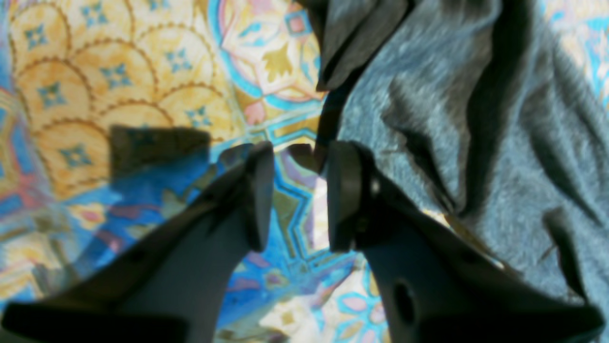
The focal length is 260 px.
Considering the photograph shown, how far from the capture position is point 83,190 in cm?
11.9

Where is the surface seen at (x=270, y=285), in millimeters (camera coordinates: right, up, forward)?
(-22, -62, 144)

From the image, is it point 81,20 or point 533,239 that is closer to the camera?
point 81,20

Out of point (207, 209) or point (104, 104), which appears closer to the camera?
point (207, 209)

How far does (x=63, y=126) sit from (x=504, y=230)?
0.813 ft

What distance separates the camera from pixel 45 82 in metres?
0.112

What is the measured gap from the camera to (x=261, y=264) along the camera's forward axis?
0.465ft

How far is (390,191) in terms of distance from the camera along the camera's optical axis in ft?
0.274

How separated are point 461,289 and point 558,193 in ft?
0.585

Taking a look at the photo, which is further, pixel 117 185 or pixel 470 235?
pixel 470 235

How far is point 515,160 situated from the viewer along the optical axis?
15.9 cm

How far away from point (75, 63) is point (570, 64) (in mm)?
278

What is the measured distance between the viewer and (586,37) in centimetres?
18.9

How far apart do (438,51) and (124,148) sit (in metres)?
0.167

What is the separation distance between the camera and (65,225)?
118mm

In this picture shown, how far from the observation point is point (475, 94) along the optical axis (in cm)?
15.1

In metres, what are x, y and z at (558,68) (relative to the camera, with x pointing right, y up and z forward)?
(0.157, 0.067, 0.161)

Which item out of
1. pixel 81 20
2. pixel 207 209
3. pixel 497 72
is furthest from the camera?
pixel 497 72

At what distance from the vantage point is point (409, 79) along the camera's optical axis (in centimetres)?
14.0

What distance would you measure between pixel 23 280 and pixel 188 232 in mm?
118

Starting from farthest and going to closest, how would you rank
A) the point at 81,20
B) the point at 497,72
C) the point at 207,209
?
the point at 497,72, the point at 81,20, the point at 207,209

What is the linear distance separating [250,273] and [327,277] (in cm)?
4.4

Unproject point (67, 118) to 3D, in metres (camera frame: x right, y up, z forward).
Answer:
(-0.109, 0.025, 0.115)
